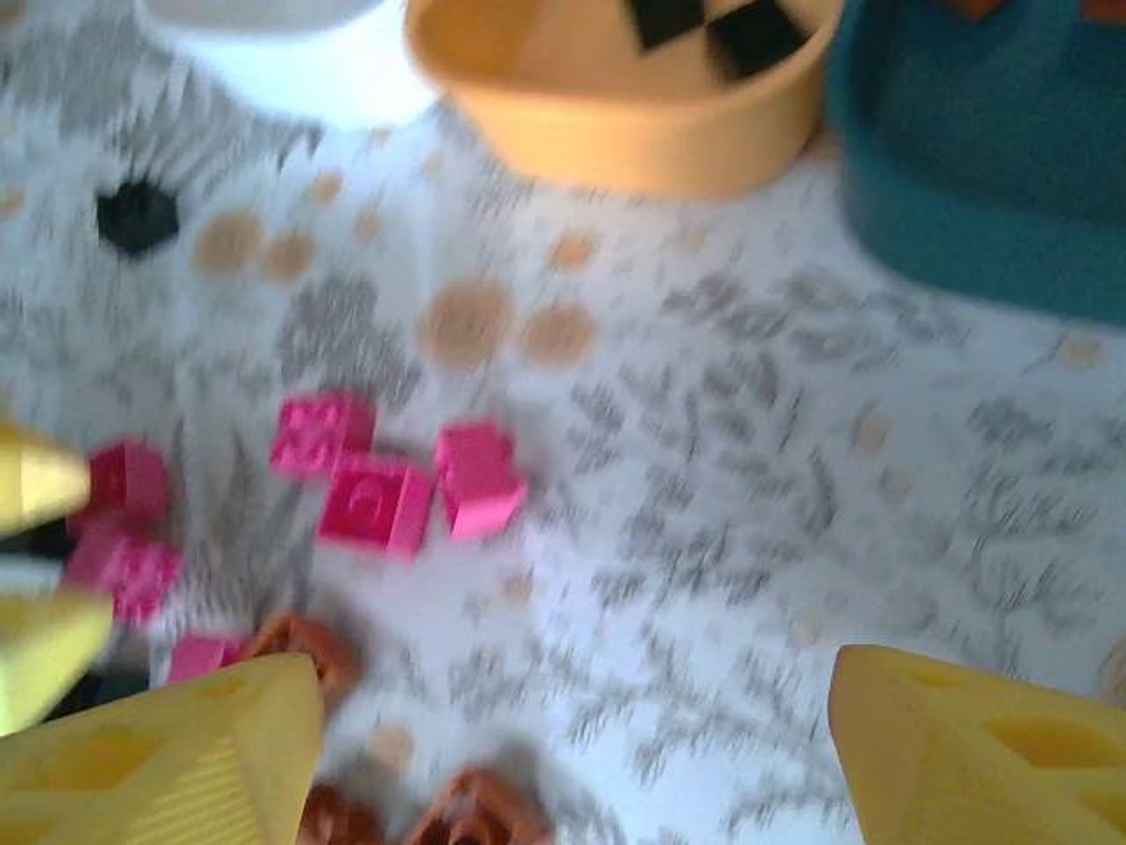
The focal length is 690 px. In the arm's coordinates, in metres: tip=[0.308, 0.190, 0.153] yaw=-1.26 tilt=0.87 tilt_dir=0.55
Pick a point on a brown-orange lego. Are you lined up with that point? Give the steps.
Brown-orange lego: at (287, 632)
Where the gripper would land, going straight down: (693, 699)
Gap right in the picture ~ -0.137 m
Gap up in the picture ~ 0.024 m
Picture right, in the arm's axes = (cos(yaw), sin(yaw)) = (cos(-1.26), sin(-1.26)) = (0.306, -0.952)
Picture up, in the arm's axes = (-sin(yaw), cos(yaw)) = (0.952, 0.306)
Move = gap right * picture right + gap up * picture up = -0.137 * (0.306, -0.952) + 0.024 * (0.952, 0.306) = (-0.019, 0.138) m
Target = tip + move = (0.308, 0.190) + (-0.019, 0.138) = (0.289, 0.328) m
Distance to move = sqrt((-0.019)**2 + 0.138**2) = 0.139 m
Lined up (within 0.02 m)? 0.139 >= 0.02, so no
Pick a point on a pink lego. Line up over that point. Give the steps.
Pink lego: at (326, 426)
Where the gripper would land, going straight down: (693, 699)
Gap right in the picture ~ -0.129 m
Gap up in the picture ~ 0.099 m
Picture right, in the arm's axes = (cos(yaw), sin(yaw)) = (cos(-1.26), sin(-1.26)) = (0.306, -0.952)
Picture up, in the arm's axes = (-sin(yaw), cos(yaw)) = (0.952, 0.306)
Move = gap right * picture right + gap up * picture up = -0.129 * (0.306, -0.952) + 0.099 * (0.952, 0.306) = (0.055, 0.153) m
Target = tip + move = (0.308, 0.190) + (0.055, 0.153) = (0.363, 0.343) m
Distance to move = sqrt(0.055**2 + 0.153**2) = 0.163 m
Lined up already (within 0.02 m)? 0.163 >= 0.02, so no
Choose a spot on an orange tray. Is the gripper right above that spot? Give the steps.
Orange tray: at (533, 110)
Where the gripper would land, going straight down: (693, 699)
Gap right in the picture ~ -0.030 m
Gap up in the picture ~ 0.185 m
Picture right, in the arm's axes = (cos(yaw), sin(yaw)) = (cos(-1.26), sin(-1.26)) = (0.306, -0.952)
Picture up, in the arm's axes = (-sin(yaw), cos(yaw)) = (0.952, 0.306)
Move = gap right * picture right + gap up * picture up = -0.030 * (0.306, -0.952) + 0.185 * (0.952, 0.306) = (0.167, 0.085) m
Target = tip + move = (0.308, 0.190) + (0.167, 0.085) = (0.475, 0.275) m
Distance to move = sqrt(0.167**2 + 0.085**2) = 0.187 m
Lined up (within 0.02 m)? 0.187 >= 0.02, so no
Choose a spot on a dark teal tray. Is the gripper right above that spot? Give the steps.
Dark teal tray: at (982, 131)
Where the gripper would land, going straight down: (693, 699)
Gap right in the picture ~ 0.122 m
Gap up in the picture ~ 0.188 m
Picture right, in the arm's axes = (cos(yaw), sin(yaw)) = (cos(-1.26), sin(-1.26)) = (0.306, -0.952)
Picture up, in the arm's axes = (-sin(yaw), cos(yaw)) = (0.952, 0.306)
Move = gap right * picture right + gap up * picture up = 0.122 * (0.306, -0.952) + 0.188 * (0.952, 0.306) = (0.216, -0.059) m
Target = tip + move = (0.308, 0.190) + (0.216, -0.059) = (0.524, 0.131) m
Distance to move = sqrt(0.216**2 + (-0.059)**2) = 0.224 m
Lined up (within 0.02 m)? 0.224 >= 0.02, so no
